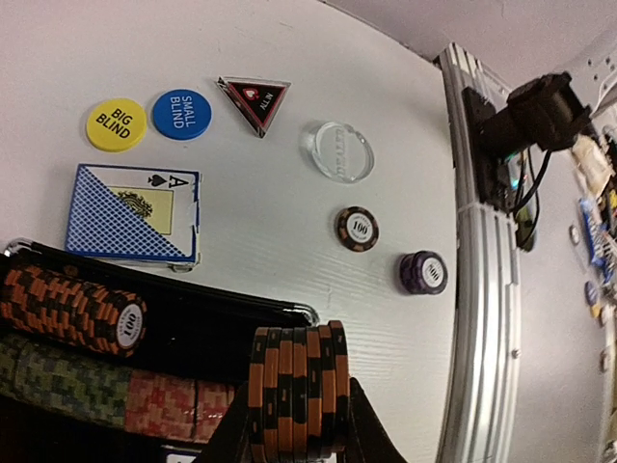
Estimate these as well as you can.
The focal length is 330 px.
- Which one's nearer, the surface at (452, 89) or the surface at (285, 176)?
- The surface at (285, 176)
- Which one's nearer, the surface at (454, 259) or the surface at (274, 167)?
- The surface at (274, 167)
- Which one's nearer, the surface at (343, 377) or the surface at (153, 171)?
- The surface at (343, 377)
